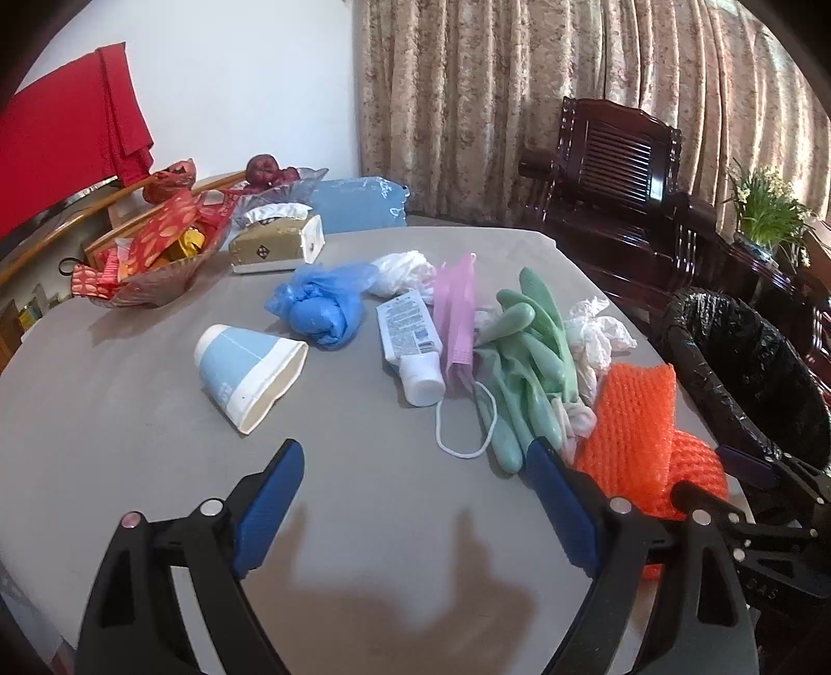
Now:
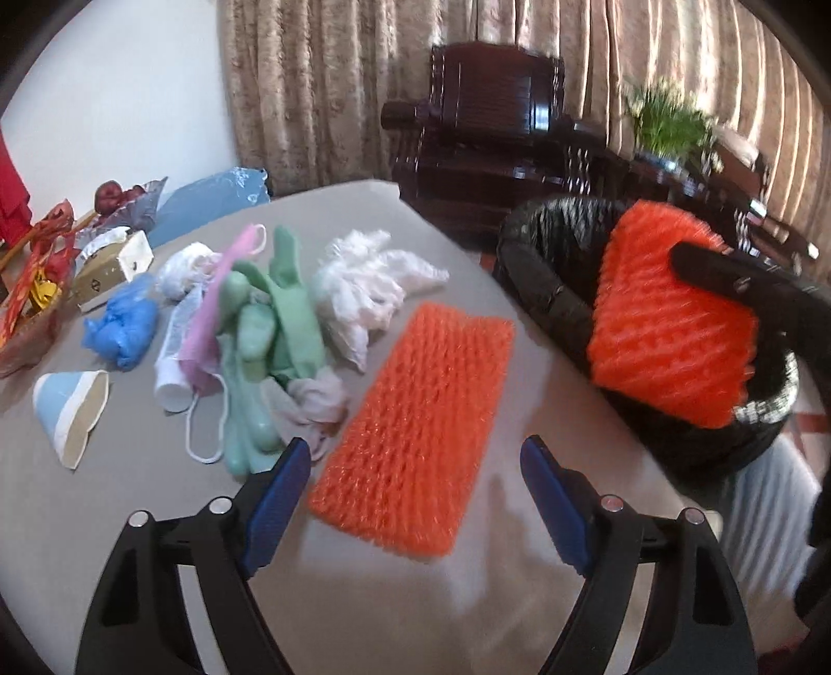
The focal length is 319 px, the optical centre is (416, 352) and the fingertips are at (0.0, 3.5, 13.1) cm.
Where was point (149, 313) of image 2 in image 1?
[358, 301]
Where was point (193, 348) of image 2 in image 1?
[468, 355]
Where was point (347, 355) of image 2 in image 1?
[582, 390]
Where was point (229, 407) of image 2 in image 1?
[499, 413]
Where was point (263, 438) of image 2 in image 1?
[557, 444]
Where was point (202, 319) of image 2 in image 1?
[468, 330]
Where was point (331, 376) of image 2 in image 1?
[583, 404]
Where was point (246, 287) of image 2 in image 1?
[532, 318]
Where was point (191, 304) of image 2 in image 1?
[411, 306]
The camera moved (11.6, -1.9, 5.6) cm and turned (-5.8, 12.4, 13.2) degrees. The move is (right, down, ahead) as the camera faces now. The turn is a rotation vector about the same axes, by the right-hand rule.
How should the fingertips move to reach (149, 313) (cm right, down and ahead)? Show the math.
Match in image 1: (358, 301)
Lens distortion: too large to triangulate
Depth ≈ 21.2 cm
Right of the camera ≈ -24.3 cm
Down from the camera ≈ -3.6 cm
Offset = (right, down, depth) − fingertips = (-24.3, -3.6, 21.2) − (0.0, 3.5, 13.1) = (-24.3, -7.1, 8.1) cm
Between the fingers? no
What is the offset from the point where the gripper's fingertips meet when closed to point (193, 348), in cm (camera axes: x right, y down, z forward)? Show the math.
Match in image 1: (468, 355)
Lens distortion: too large to triangulate
Depth ≈ 15.3 cm
Right of the camera ≈ -13.0 cm
Down from the camera ≈ -0.2 cm
Offset = (right, down, depth) − fingertips = (-13.0, -0.2, 15.3) − (0.0, 3.5, 13.1) = (-13.0, -3.7, 2.2) cm
Between the fingers? no
